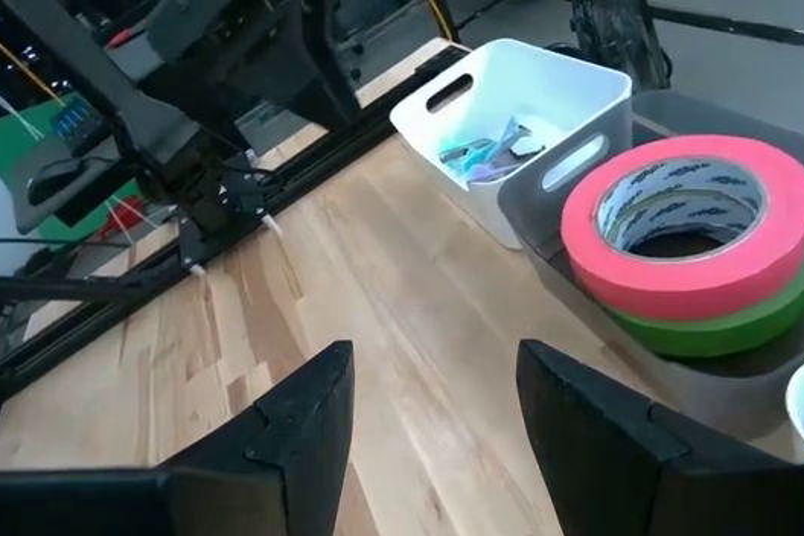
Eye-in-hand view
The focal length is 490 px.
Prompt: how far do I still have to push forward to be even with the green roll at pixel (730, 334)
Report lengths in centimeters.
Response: 12.0cm

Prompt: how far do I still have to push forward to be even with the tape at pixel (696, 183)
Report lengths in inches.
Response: 7.7in

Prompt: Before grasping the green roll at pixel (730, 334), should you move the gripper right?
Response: Yes

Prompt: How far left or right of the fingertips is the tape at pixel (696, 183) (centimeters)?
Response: Right 16.8cm

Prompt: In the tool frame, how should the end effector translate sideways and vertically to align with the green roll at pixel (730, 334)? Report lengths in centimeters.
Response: Right 15.4cm and down 5.6cm

